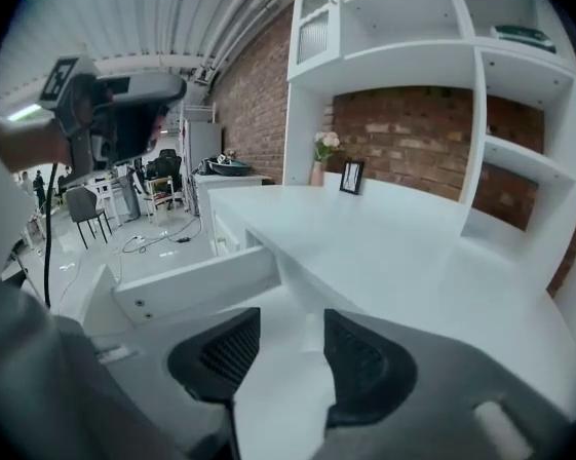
Where along the depth axis is the spot at (195, 153), counting from the camera? In millimetres, please.
2108
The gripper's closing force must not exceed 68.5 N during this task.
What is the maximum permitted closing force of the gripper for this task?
The maximum permitted closing force is 68.5 N.
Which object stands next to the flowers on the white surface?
A small dark-framed item resembling a picture frame stands next to the flowers.
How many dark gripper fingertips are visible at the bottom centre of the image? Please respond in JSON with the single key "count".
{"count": 2}
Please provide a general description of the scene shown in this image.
The image shows a white desk or cabinet unit with a broad work surface, shelving above it and an open drawer, viewed past the two dark fingers of a gripper. Exposed brick is visible behind the furniture. In the background there is a large room with a pale floor, chairs, cables and various pieces of equipment.
